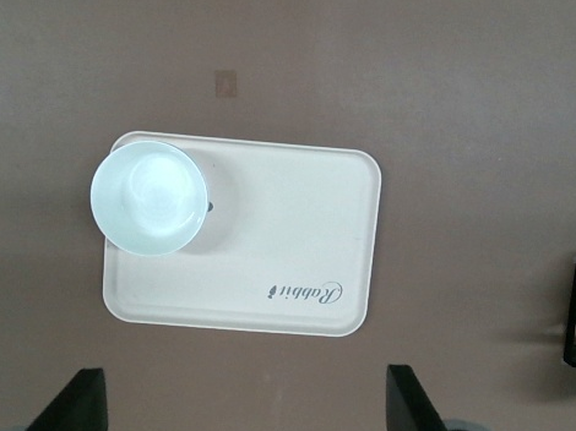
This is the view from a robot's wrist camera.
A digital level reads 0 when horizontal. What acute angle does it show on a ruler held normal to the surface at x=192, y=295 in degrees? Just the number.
90
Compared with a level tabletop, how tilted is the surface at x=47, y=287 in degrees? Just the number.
0
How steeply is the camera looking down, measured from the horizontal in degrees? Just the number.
81
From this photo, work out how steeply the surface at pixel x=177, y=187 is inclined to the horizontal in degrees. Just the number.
11
